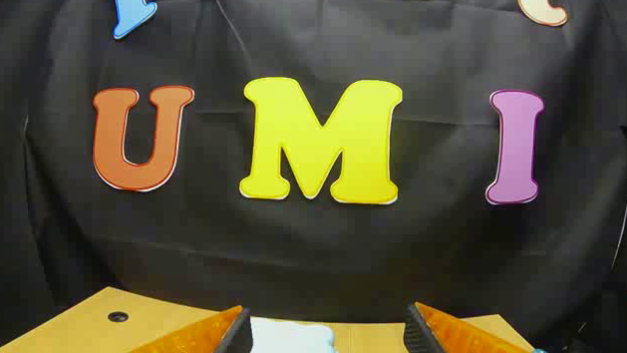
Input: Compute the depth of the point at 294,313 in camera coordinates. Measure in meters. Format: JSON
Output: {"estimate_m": 0.702}
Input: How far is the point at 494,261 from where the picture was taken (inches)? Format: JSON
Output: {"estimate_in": 25.8}
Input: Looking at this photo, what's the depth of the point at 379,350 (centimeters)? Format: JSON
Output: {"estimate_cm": 57.0}
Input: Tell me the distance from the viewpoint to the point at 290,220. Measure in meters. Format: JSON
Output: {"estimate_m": 0.671}
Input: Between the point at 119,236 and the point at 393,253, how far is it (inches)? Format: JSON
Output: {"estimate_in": 26.9}
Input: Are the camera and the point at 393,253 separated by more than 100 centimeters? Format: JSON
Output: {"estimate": false}
